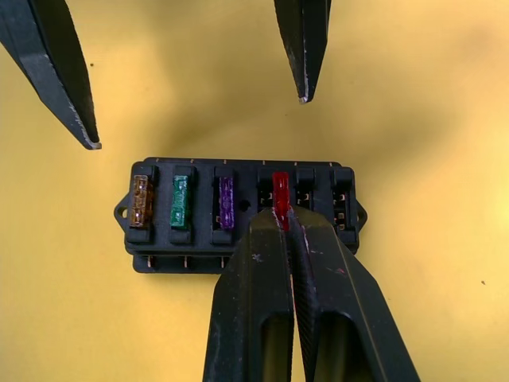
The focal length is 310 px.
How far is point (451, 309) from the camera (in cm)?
13.4
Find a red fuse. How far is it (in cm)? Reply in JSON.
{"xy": [280, 178], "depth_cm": 11.2}
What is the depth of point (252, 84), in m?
0.161
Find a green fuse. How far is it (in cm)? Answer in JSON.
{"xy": [179, 219], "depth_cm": 11.9}
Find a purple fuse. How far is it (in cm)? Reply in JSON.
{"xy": [227, 218], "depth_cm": 12.1}
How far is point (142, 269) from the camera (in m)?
0.127
